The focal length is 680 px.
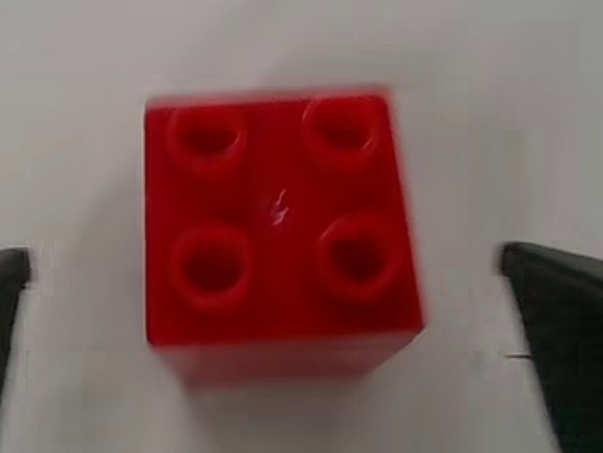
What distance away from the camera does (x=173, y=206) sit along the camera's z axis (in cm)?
9.1

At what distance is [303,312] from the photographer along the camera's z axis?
0.290 ft

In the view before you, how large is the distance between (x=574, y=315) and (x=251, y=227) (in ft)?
0.137

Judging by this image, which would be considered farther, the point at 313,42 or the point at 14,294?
the point at 313,42

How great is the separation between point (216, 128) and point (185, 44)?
0.047 metres

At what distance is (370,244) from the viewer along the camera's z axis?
8.9cm

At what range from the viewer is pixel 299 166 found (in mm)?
94

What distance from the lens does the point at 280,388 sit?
11.4cm

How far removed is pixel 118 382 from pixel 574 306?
0.070 meters

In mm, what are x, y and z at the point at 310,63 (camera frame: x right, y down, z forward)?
(1, -32, 135)

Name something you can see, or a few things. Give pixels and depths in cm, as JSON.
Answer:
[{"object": "red cube", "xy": [279, 223], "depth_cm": 9.1}]

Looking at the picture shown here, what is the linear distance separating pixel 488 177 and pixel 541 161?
1.1 cm

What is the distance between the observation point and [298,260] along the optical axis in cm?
9.0

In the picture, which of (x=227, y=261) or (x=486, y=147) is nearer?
(x=227, y=261)

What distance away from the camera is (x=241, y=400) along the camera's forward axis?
0.114m

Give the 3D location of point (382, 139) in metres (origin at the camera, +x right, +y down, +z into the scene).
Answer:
(0.011, -0.012, 0.096)

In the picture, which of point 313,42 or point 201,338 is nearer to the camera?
point 201,338

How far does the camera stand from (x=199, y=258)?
0.290 ft
